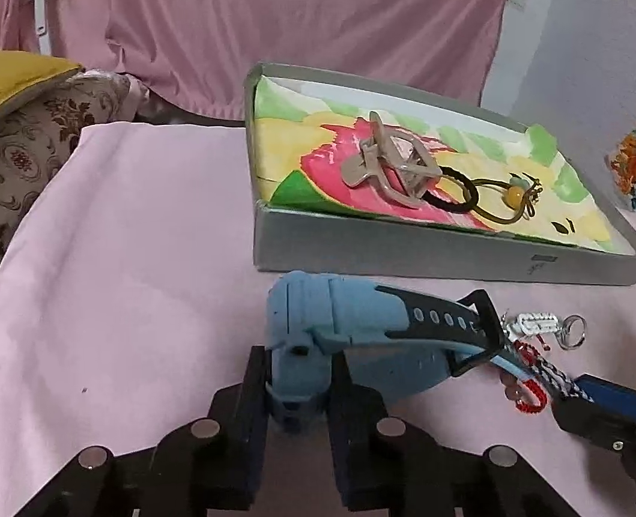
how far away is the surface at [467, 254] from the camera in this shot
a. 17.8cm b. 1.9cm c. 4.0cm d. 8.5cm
a. 17.8cm
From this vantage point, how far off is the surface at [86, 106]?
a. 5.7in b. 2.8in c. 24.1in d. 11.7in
c. 24.1in
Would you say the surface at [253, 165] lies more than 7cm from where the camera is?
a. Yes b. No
a. Yes
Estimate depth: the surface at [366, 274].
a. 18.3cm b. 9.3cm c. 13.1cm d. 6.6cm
a. 18.3cm
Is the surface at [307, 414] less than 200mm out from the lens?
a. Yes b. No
a. Yes
